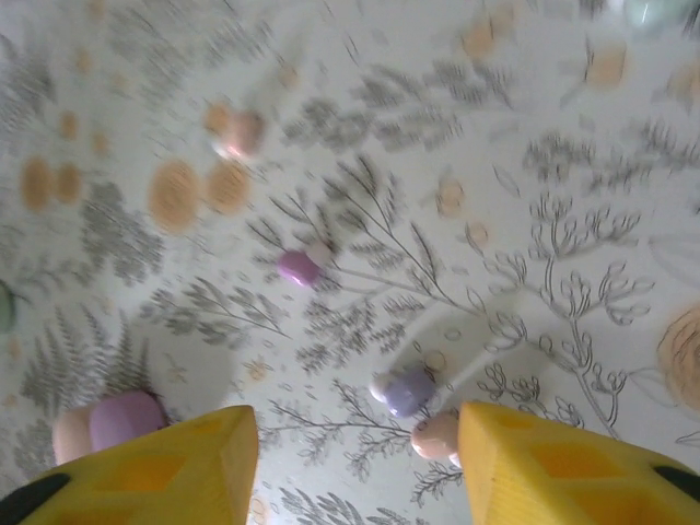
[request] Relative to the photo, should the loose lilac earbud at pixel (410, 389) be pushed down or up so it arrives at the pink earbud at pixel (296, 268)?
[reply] up
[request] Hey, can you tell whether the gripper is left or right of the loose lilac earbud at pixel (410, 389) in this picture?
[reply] left
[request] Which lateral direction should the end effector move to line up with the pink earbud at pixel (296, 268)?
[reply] left
